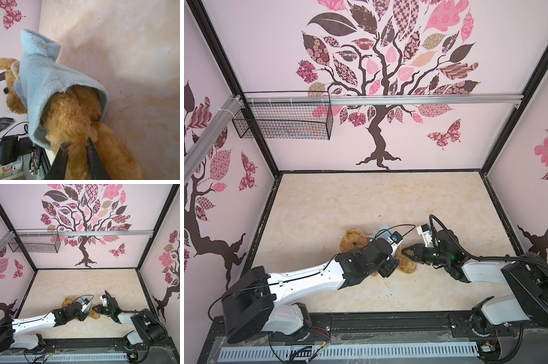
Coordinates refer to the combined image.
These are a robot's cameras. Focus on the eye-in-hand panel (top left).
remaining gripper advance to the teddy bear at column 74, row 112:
0.01 meters
